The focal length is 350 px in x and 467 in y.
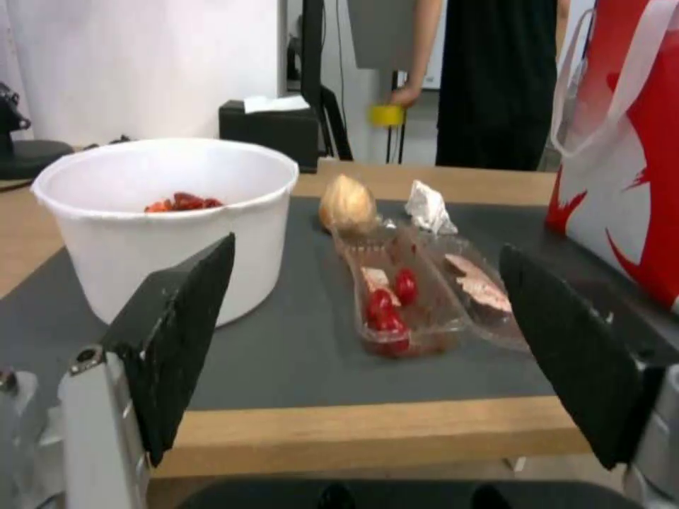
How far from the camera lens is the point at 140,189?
0.394 metres

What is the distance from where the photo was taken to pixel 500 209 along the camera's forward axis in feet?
2.050

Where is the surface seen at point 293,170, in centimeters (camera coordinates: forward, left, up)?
(36.1, 4.9, 6.8)

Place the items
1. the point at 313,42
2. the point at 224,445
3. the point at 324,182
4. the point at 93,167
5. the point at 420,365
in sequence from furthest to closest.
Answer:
the point at 313,42, the point at 324,182, the point at 93,167, the point at 420,365, the point at 224,445

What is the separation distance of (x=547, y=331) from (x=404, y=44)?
1959 mm

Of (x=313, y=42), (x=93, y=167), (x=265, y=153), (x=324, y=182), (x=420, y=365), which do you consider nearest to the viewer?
(x=420, y=365)

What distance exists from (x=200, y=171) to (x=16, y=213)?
0.899 feet

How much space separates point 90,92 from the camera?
77.3cm

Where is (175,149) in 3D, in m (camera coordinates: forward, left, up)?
(0.417, 0.201, 0.099)

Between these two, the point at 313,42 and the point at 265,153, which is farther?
the point at 313,42

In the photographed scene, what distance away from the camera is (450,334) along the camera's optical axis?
29.3 cm

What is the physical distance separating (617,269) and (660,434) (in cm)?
46.7

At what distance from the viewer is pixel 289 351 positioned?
0.958 feet

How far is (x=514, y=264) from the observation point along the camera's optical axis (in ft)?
0.368

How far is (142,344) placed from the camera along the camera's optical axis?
0.248 ft

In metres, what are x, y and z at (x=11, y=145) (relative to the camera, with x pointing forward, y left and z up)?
(0.606, 0.587, 0.149)

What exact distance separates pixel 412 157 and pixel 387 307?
10.976 feet

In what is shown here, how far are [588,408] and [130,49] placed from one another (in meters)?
0.932

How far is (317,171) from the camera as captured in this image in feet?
2.464

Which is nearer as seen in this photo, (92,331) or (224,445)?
(224,445)

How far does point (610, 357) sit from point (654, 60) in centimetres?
39.3

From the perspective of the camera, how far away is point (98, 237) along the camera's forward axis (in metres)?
0.244

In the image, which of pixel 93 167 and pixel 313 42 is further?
pixel 313 42
